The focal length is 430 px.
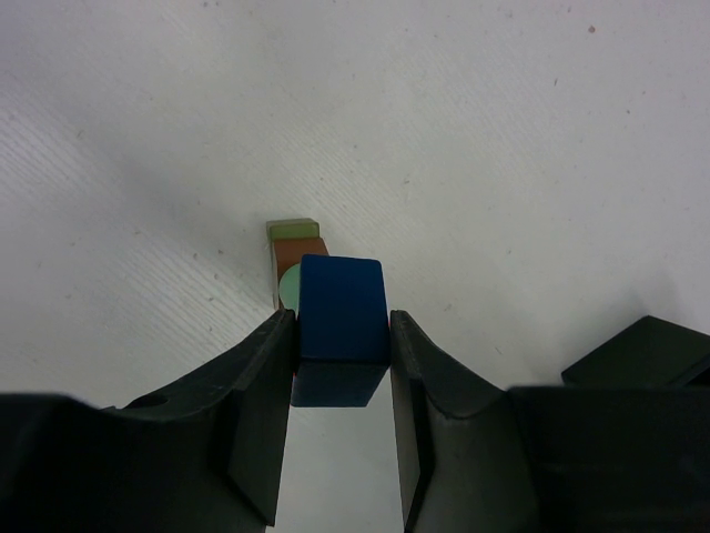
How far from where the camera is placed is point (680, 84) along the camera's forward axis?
351 millimetres

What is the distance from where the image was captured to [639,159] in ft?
1.17

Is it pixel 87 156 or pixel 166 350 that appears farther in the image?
pixel 166 350

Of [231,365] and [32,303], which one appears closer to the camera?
[231,365]

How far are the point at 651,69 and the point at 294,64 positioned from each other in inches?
11.20

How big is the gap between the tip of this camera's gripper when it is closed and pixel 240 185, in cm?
16.3

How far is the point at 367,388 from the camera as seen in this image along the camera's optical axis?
0.15 metres

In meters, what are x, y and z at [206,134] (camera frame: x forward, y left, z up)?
(0.262, 0.095, 0.082)

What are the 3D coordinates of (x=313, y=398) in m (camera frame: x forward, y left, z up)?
(0.153, 0.017, -0.045)

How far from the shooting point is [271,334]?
0.390 ft

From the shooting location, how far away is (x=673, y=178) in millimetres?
370

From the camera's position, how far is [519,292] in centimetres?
35.1

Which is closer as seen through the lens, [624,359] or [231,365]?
[231,365]

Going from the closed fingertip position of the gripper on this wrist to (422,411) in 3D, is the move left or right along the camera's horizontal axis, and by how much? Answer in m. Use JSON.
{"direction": "right", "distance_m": 0.018}

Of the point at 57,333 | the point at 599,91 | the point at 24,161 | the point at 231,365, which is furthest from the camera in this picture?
the point at 599,91

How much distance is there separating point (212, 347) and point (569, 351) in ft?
0.98

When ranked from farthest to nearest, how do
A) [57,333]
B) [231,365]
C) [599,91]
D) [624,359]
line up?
[624,359] > [599,91] > [57,333] > [231,365]

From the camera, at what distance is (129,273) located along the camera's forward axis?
0.27m

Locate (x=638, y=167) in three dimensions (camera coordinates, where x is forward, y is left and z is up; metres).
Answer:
(0.357, -0.231, 0.086)

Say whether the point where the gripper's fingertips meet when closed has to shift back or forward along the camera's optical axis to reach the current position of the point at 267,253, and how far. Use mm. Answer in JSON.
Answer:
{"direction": "forward", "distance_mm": 139}

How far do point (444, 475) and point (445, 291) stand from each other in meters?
0.28

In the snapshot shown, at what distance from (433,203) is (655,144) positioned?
206mm

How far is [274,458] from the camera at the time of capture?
4.43 inches

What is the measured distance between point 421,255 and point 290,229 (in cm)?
10.5

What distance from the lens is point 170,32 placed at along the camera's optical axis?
9.66 inches

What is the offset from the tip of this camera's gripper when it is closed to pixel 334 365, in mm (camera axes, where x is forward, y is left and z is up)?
(-15, 0, -5)

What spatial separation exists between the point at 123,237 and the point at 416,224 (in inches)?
7.54
